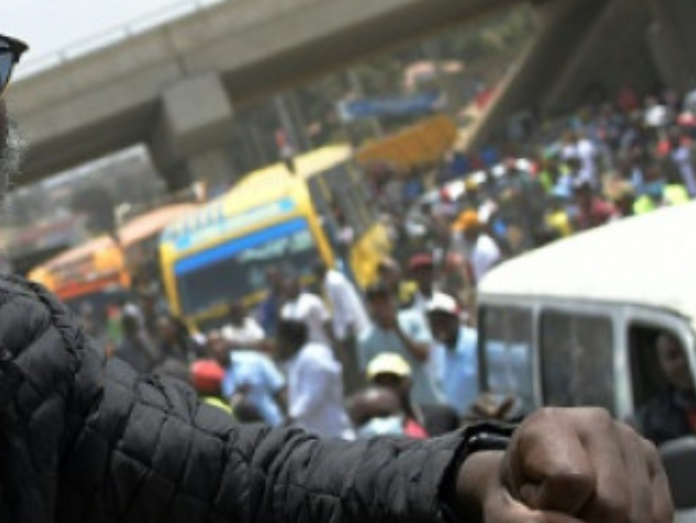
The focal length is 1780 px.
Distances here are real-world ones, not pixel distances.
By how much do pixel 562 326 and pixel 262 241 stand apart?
14258mm

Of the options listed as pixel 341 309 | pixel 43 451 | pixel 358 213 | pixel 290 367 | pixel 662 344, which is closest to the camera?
pixel 43 451

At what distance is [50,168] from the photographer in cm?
4320

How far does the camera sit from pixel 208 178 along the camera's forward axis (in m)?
35.8

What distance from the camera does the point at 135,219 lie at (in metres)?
35.0

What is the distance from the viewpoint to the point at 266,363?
12.2 metres

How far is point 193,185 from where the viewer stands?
35.5 m

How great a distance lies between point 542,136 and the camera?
42365 millimetres

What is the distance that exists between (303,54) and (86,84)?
550cm

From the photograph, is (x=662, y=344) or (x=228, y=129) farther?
(x=228, y=129)

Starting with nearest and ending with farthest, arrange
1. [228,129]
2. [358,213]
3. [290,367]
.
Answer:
[290,367] → [358,213] → [228,129]

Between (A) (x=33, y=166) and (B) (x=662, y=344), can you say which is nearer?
(B) (x=662, y=344)

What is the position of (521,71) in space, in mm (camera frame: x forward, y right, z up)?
(52877, 5012, 5516)

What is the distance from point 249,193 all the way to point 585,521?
68.3ft

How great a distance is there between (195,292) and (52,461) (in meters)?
19.3

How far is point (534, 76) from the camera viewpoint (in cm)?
5259

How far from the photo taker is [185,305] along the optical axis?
69.4 ft

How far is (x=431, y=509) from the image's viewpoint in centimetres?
180

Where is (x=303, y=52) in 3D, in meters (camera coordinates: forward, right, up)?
(37.08, -0.95, 4.32)

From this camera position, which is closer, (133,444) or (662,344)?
(133,444)

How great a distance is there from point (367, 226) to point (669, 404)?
19.4 m

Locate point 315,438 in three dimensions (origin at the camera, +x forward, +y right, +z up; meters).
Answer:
(2.03, -0.04, -0.20)

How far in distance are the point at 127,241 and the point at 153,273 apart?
2.40m
